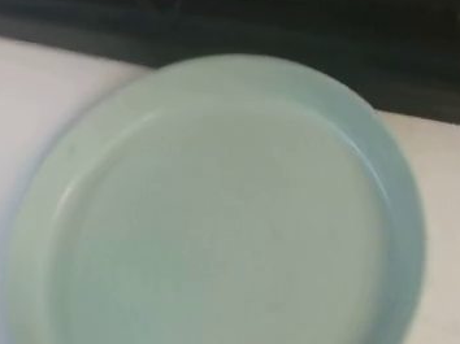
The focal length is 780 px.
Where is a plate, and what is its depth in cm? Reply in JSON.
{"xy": [213, 264], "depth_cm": 35.6}
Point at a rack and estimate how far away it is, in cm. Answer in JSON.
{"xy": [246, 9], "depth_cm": 34.6}
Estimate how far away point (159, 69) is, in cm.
38.2
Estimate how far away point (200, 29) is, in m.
0.358
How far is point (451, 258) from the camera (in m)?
0.316
